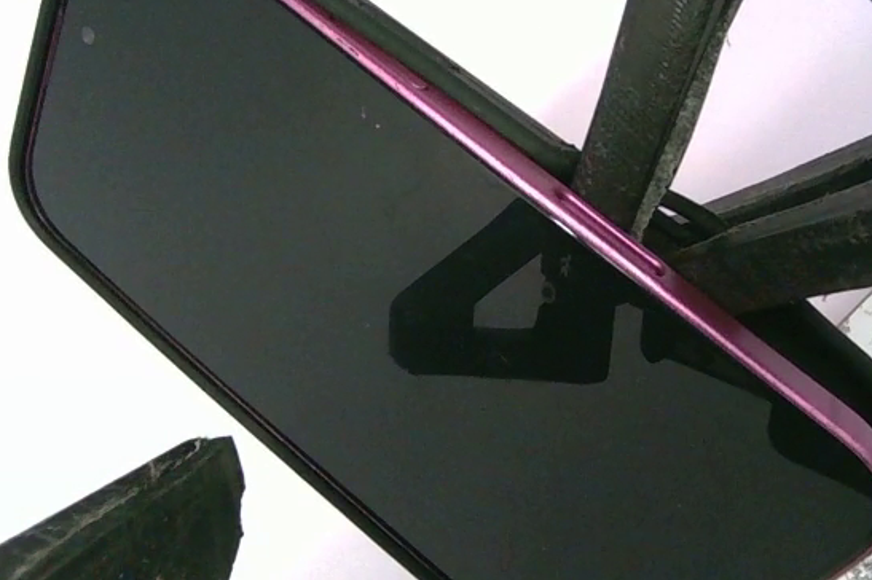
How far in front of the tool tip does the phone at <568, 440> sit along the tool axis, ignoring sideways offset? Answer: 6 mm
